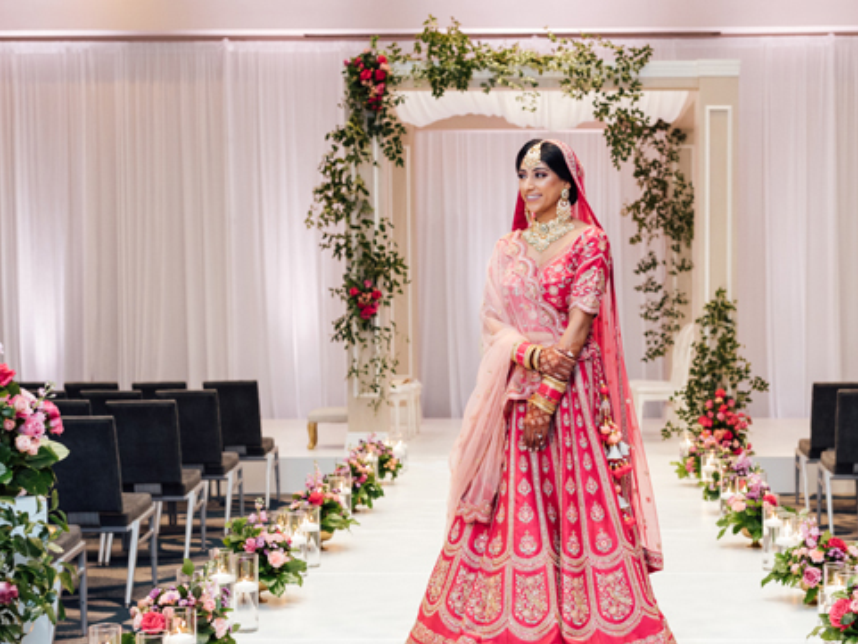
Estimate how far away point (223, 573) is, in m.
3.820
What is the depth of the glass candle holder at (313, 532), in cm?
485.5
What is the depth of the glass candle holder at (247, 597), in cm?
385.5
